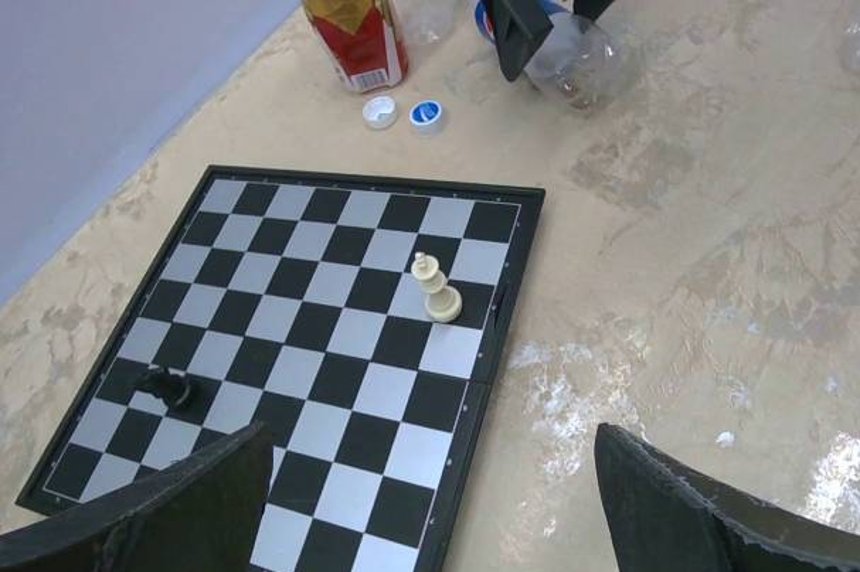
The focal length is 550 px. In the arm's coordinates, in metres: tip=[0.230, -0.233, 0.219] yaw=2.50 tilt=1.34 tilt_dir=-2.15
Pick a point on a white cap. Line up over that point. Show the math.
White cap: pixel (427, 116)
Where the gripper would land: (531, 545)
Gap right in the image ≈ -0.065 m
Gap up in the image ≈ 0.353 m
Image right, in the arm's axes = (cos(yaw), sin(yaw)) = (cos(2.50), sin(2.50)) = (-0.801, 0.598)
Image up, in the arm's axes = (-sin(yaw), cos(yaw)) = (-0.598, -0.801)
Move = gap right × image right + gap up × image up = -0.065 × (-0.801, 0.598) + 0.353 × (-0.598, -0.801) = (-0.159, -0.322) m
New position = tip + move = (0.230, -0.233) + (-0.159, -0.322) = (0.071, -0.555) m
Distance to move = √((-0.159)² + (-0.322)²) = 0.359 m
Lined up before the move (within 0.02 m)? 0.359 ≥ 0.02, so no
